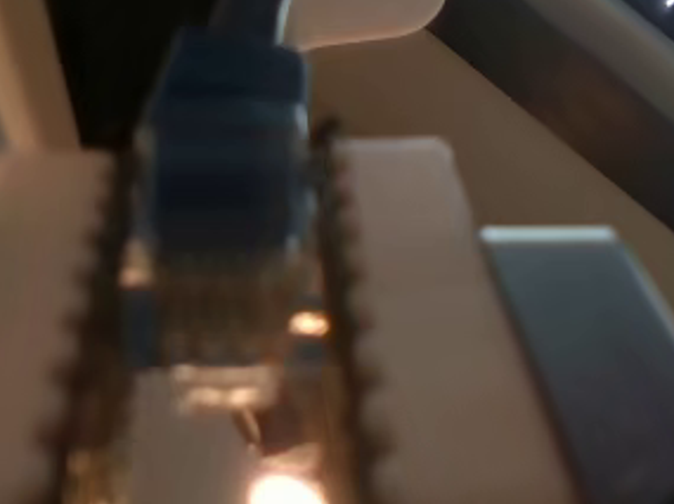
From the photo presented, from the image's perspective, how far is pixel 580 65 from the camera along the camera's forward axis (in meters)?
2.268

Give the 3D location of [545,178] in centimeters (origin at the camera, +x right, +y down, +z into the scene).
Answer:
(33.3, -11.8, 233.8)

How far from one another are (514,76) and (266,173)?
224.7cm

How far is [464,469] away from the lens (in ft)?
0.257

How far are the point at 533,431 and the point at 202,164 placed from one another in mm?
43

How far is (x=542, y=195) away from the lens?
92.23 inches

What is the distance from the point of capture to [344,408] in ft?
0.284

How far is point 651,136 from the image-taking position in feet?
7.424

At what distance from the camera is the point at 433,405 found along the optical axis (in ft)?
0.273

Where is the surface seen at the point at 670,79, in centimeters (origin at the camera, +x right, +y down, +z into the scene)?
(51.4, -26.8, 226.2)

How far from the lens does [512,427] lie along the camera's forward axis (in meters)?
0.082

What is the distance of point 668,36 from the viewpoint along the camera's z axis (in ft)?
7.835

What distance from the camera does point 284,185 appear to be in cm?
11.4

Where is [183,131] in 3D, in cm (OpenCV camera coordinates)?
(-1.3, -1.0, 11.8)
